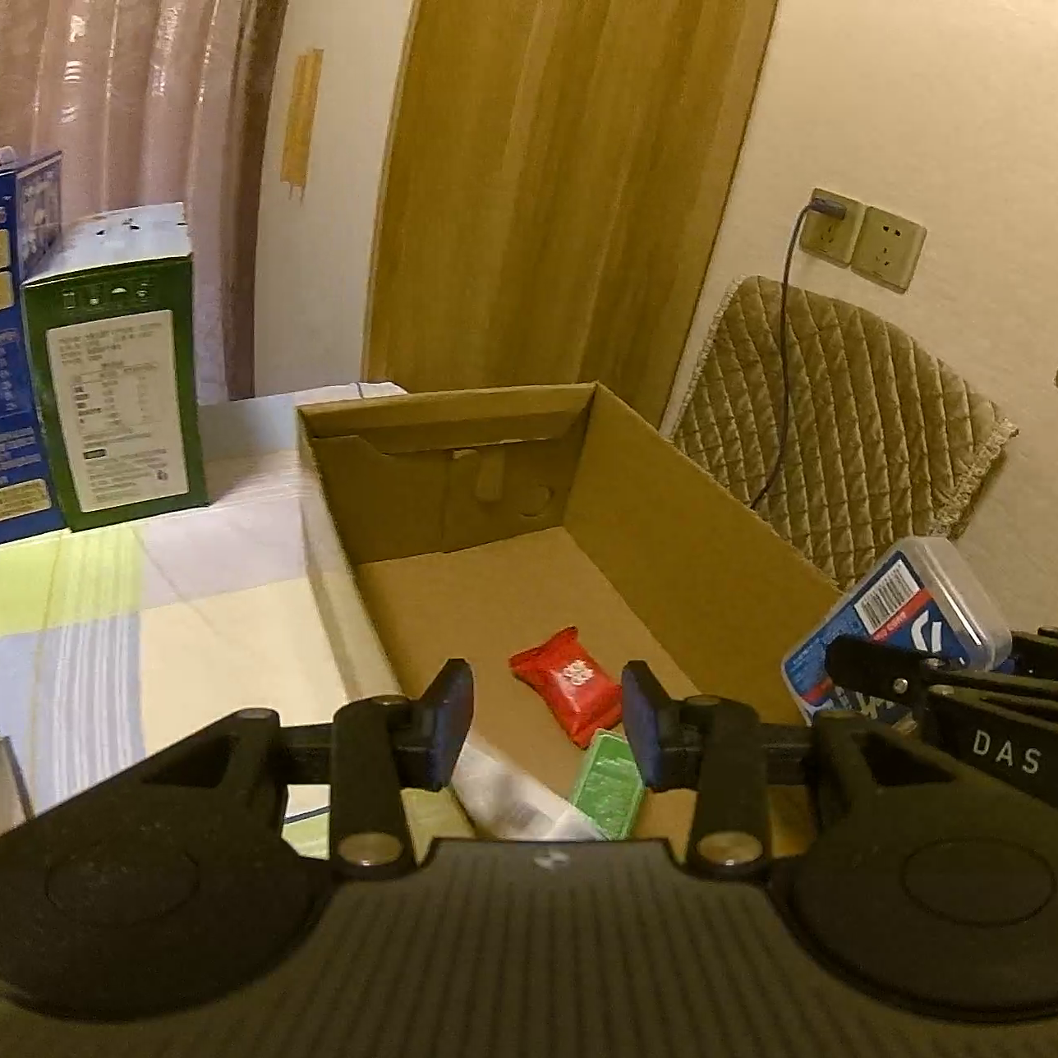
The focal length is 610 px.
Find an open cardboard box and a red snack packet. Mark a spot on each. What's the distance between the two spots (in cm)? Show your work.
Open cardboard box: pixel (705, 526), depth ≈ 36.2 cm
Red snack packet: pixel (569, 682), depth ≈ 35.3 cm
Difference in the image plane ≈ 12.3 cm
Depth difference = 36.2 - 35.3 = 0.9 cm
Total distance = √(difference in the image plane² + depth difference²) = √(12.3² + 0.9²) = 12.3 cm
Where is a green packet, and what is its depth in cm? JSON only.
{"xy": [604, 784], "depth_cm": 26.2}
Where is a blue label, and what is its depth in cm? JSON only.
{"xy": [894, 623], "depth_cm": 18.3}
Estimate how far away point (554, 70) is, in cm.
53.3
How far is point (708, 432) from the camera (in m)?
0.823
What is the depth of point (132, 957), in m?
0.036
